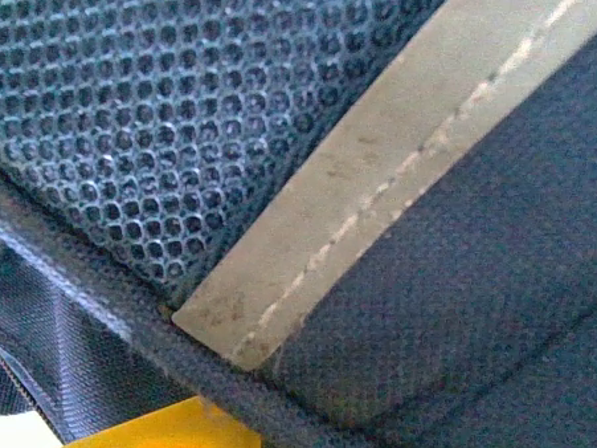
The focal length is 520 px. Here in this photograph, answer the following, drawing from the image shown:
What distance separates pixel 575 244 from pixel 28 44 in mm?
80

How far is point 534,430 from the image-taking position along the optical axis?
0.06 metres

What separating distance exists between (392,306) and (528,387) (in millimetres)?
19

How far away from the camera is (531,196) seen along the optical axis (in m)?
0.06

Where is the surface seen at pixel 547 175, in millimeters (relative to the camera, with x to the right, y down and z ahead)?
(30, -6, 63)

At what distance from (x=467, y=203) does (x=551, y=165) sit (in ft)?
0.04

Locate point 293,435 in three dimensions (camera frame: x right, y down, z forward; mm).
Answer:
(-1, 26, 66)

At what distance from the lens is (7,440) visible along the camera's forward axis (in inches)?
6.74

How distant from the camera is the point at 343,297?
0.07 m

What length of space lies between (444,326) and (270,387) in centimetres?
2.4

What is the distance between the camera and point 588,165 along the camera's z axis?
62 mm

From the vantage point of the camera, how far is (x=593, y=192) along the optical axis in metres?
0.06

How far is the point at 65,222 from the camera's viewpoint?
7.6cm

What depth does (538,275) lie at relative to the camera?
0.07m

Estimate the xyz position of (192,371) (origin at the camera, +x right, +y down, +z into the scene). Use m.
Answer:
(-0.014, 0.020, 0.070)

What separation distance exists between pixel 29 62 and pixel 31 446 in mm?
142

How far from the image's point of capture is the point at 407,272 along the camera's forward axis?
6.9cm
